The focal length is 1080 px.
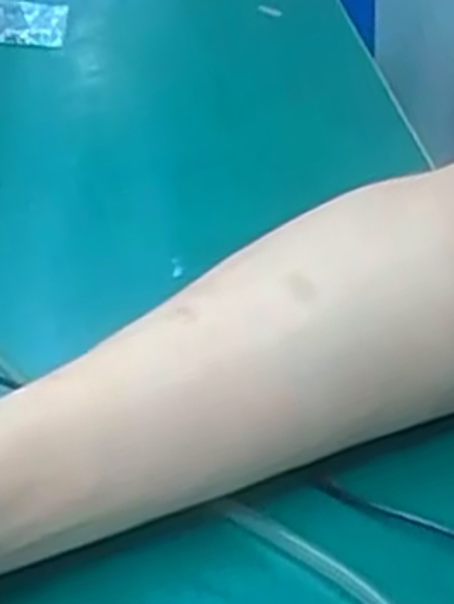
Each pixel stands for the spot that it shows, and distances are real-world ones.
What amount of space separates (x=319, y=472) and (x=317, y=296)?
6.2 centimetres

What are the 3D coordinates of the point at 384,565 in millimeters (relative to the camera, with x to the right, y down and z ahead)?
(49, 83, 353)

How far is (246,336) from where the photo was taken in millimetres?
349

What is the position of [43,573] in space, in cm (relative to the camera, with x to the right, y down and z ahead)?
(-5.6, 8.3, 33.2)

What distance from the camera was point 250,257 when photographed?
38.5cm

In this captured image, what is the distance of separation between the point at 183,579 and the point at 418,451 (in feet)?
0.343

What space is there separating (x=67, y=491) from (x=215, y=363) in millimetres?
62

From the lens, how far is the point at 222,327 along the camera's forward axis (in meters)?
0.349

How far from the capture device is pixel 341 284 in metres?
0.362

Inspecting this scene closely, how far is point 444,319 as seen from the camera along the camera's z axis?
0.381 meters

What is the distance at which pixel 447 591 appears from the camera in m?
0.348

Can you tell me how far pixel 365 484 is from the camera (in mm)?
382

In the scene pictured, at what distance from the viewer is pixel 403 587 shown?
34.7cm

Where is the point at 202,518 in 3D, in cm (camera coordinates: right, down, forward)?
(-0.8, 7.0, 35.3)

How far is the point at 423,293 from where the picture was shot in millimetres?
375

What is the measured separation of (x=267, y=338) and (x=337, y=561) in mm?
73

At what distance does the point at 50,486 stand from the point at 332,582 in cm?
9.6
